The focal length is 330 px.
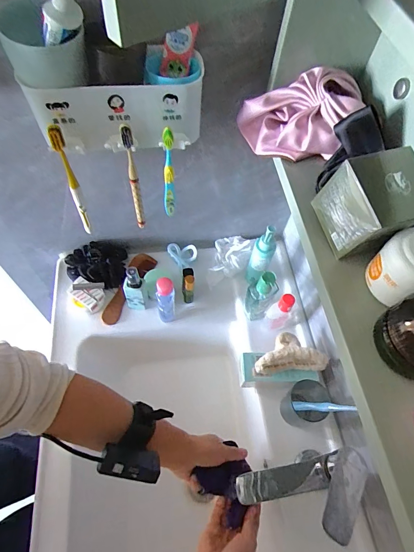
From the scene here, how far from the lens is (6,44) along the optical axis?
321 millimetres

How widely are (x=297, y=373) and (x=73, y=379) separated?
350mm

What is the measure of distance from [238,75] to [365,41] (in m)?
0.165

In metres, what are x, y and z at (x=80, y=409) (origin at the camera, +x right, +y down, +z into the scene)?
(-0.152, 0.160, 0.403)

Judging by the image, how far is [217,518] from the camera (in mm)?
501

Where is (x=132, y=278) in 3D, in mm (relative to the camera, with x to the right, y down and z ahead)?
(-125, 4, 564)

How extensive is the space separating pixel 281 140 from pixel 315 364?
355 mm

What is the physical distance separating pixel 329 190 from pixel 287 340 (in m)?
0.316

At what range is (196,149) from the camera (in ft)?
1.776

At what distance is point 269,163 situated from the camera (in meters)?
0.579

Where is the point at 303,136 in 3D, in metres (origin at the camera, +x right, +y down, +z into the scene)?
(0.111, -0.161, 0.385)

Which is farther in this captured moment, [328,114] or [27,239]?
[27,239]

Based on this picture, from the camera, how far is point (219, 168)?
0.579 metres

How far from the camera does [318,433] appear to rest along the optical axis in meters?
0.550

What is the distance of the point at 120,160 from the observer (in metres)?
0.524

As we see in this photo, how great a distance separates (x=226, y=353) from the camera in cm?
70.9

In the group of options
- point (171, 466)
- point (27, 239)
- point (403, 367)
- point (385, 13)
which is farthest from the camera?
point (27, 239)

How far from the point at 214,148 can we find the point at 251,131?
113mm

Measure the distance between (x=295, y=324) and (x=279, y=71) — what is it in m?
0.432

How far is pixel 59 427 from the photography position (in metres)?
0.388

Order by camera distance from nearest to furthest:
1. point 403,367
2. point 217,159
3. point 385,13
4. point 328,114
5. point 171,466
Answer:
point 385,13, point 403,367, point 328,114, point 171,466, point 217,159

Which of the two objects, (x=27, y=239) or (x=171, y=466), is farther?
(x=27, y=239)

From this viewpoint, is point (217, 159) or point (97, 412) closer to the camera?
point (97, 412)
